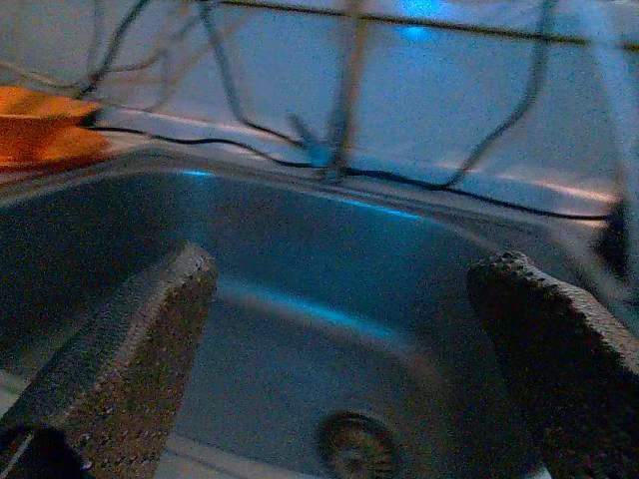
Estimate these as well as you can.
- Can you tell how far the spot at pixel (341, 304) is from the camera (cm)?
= 48.4
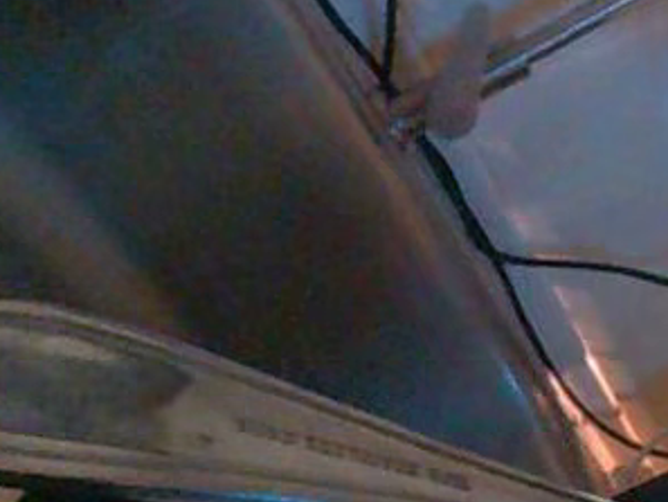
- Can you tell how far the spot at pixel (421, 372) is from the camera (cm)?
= 51.2
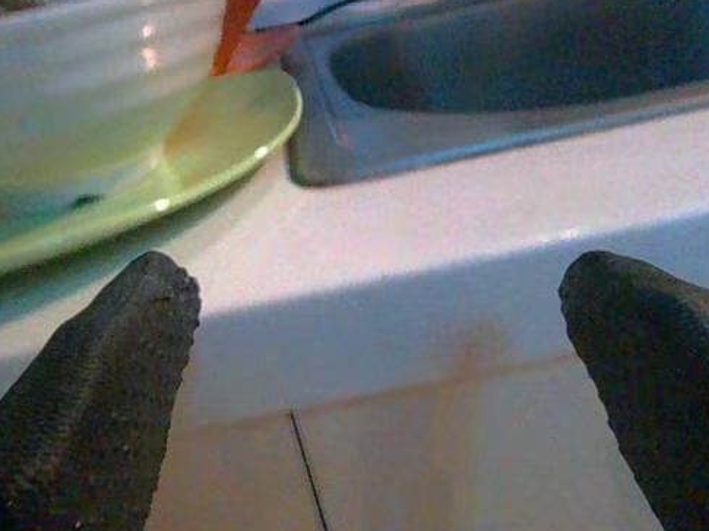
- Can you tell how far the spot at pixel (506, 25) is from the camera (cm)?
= 52.8
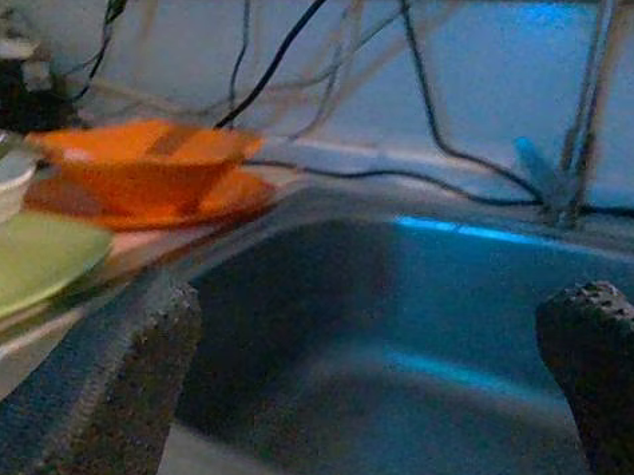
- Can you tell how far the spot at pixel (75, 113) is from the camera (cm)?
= 74.5
